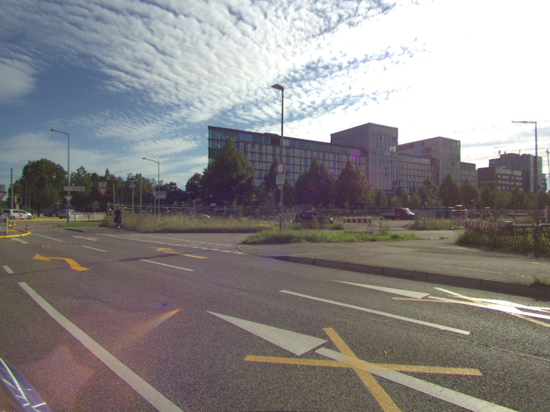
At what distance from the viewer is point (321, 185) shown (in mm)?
69725

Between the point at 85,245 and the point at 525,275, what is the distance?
16105 mm

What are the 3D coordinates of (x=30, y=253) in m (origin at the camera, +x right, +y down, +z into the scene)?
(-8.48, 1.62, 12.13)

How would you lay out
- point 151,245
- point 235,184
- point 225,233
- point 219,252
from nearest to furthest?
point 219,252 < point 151,245 < point 225,233 < point 235,184

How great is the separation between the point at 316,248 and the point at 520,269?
21.8 ft

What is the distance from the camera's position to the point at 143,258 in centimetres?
1089

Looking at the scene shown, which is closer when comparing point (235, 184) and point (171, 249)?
point (171, 249)

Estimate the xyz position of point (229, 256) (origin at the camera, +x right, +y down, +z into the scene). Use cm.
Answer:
(-148, 160, 1124)

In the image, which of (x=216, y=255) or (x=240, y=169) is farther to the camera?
(x=240, y=169)

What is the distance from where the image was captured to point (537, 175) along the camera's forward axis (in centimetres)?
2103

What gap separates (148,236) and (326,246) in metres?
14.5

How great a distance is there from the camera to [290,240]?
15323mm

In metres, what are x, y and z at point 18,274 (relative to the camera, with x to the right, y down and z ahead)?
(-5.93, 1.54, 8.08)

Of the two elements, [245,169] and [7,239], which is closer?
[7,239]

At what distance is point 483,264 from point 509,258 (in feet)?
7.25

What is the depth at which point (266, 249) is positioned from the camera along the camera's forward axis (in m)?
13.1

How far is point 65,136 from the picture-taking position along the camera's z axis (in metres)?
37.8

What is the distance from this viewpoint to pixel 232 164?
205ft

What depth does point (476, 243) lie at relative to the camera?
14482 mm

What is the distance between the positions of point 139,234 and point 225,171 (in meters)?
37.0

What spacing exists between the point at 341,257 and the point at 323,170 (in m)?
64.7

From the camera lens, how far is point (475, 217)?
35076 mm

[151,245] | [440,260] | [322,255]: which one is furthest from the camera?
[151,245]
